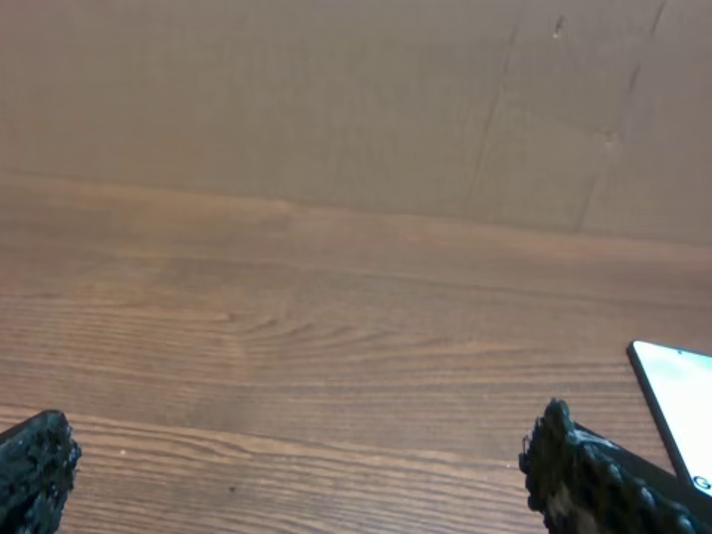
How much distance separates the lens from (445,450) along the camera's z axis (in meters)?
0.307

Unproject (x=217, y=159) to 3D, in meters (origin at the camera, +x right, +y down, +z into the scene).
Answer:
(-0.174, -0.135, 0.591)

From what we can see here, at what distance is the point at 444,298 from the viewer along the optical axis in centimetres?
46.0

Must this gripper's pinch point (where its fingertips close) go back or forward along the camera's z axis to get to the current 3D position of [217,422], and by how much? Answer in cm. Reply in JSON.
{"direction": "forward", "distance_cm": 20.4}

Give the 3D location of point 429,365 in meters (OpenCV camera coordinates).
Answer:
(0.055, 0.075, 0.375)

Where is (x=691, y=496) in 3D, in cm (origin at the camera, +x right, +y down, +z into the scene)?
(4.4, 3.0, 6.7)

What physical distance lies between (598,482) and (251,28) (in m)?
0.554

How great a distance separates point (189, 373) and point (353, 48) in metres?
0.394

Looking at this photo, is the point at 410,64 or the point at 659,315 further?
the point at 410,64

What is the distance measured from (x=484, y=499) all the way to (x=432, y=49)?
1.483ft

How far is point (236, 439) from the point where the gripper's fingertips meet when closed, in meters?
0.217

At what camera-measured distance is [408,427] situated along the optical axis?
31.8 centimetres

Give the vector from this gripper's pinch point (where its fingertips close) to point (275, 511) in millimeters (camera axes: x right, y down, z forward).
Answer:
(-34, 97, 160)

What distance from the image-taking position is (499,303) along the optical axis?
465 millimetres

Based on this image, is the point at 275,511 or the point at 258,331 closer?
the point at 275,511

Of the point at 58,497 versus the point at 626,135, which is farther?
the point at 626,135

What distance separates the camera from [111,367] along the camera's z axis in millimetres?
326

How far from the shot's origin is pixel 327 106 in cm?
56.4

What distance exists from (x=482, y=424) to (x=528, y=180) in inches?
14.84

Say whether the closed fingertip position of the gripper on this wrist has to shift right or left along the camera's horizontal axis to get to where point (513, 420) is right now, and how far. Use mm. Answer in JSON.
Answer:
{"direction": "right", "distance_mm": 116}

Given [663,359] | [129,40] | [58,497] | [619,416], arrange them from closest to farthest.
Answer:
[58,497]
[619,416]
[663,359]
[129,40]

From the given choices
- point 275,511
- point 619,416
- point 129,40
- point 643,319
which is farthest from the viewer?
point 129,40

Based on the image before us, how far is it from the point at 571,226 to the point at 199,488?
1.833ft

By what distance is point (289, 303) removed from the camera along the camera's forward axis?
1.380 ft

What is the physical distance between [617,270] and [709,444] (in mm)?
254

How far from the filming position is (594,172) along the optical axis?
61.3 cm

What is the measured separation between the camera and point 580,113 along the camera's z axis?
0.577m
